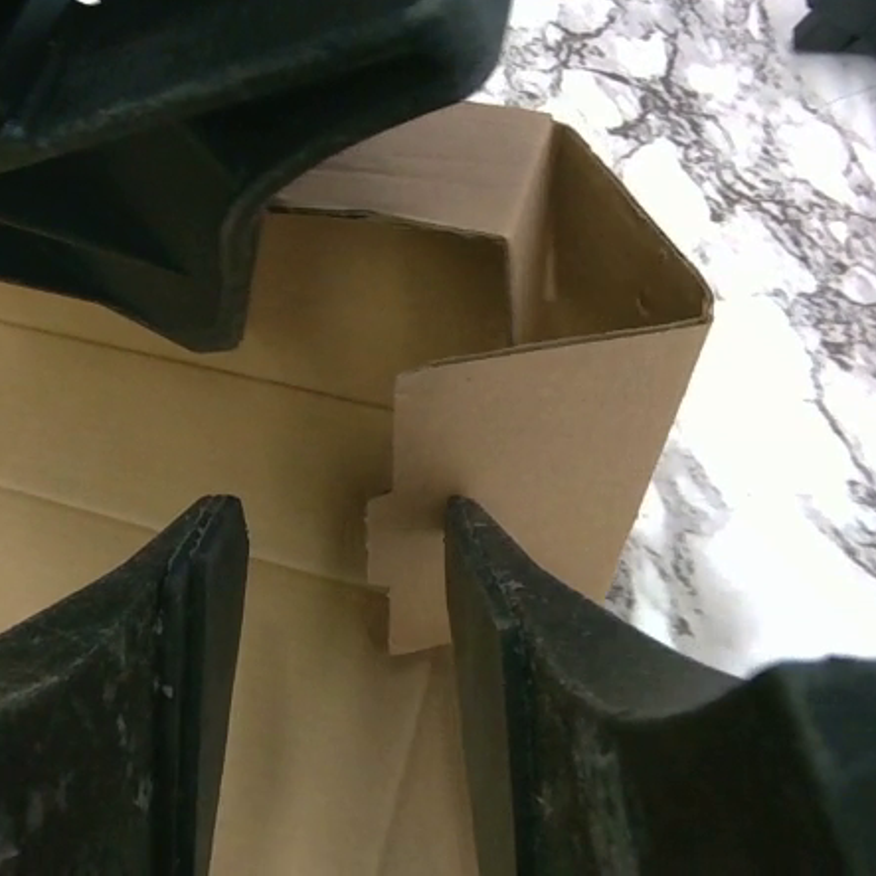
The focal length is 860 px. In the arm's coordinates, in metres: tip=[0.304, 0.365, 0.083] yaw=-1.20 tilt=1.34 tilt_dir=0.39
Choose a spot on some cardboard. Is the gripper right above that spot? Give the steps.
Cardboard: pixel (511, 420)
Spot straight below the gripper: (369, 605)
Gap right in the image ≈ 0.028 m
Gap up in the image ≈ 0.009 m
Image right, in the arm's axes = (cos(yaw), sin(yaw)) = (cos(-1.20), sin(-1.20)) = (0.362, -0.932)
Image up, in the arm's axes = (-sin(yaw), cos(yaw)) = (0.932, 0.362)
Move = gap right · image right + gap up · image up = 0.028 · (0.362, -0.932) + 0.009 · (0.932, 0.362) = (0.019, -0.023) m
Target = tip + move = (0.304, 0.365) + (0.019, -0.023) = (0.323, 0.342) m
Length of the move = √(0.019² + (-0.023)²) = 0.030 m
Lined up (within 0.02 m)? 0.030 ≥ 0.02, so no
